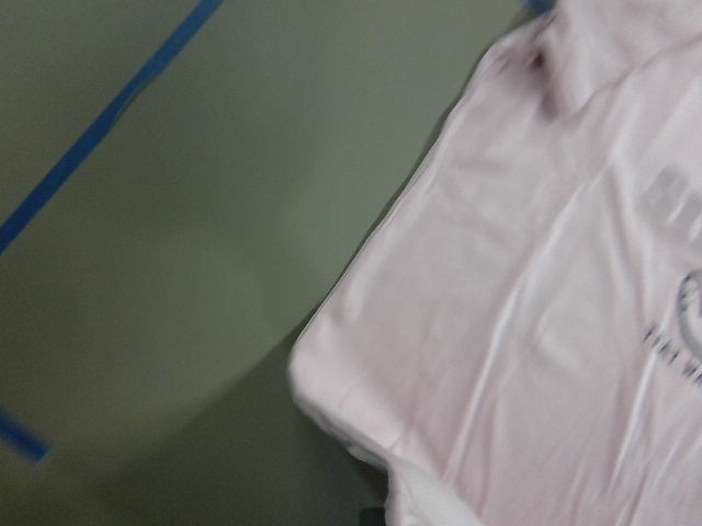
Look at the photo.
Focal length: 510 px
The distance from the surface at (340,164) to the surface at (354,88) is 5.0 cm.
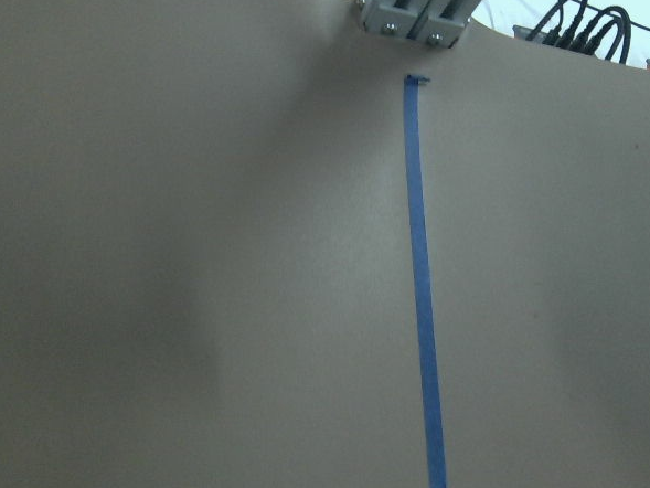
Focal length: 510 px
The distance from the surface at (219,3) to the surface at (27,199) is 16.3 cm.
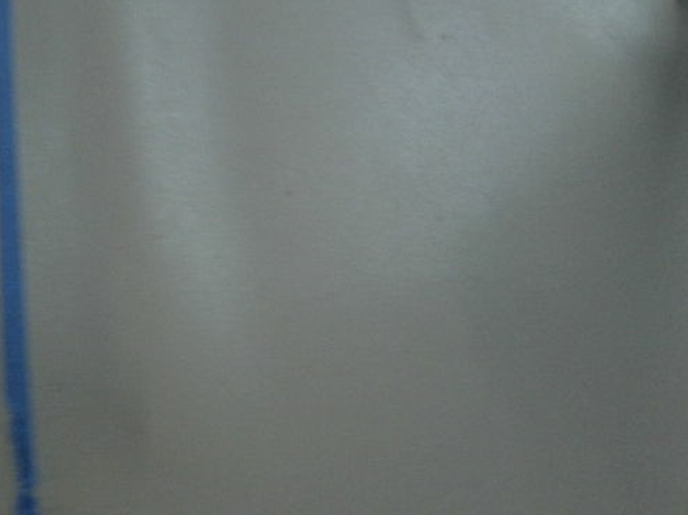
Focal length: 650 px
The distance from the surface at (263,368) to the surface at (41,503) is 9.8 cm.
